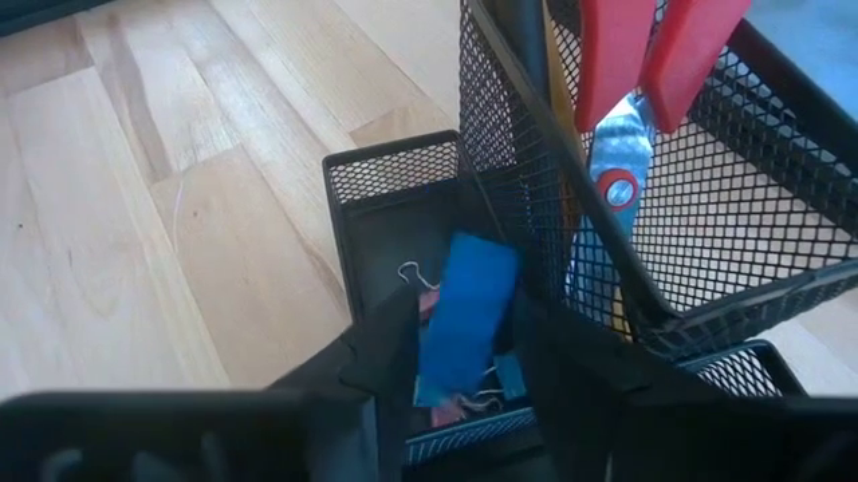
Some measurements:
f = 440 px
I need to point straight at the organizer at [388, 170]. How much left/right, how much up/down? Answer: 2.7 cm to the left; 2.0 cm up
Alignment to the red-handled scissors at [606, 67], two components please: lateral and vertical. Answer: 3.0 cm to the right; 5.8 cm up
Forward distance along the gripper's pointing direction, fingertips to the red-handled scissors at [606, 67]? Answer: 0.9 cm
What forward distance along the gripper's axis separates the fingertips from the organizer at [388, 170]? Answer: 8.1 cm
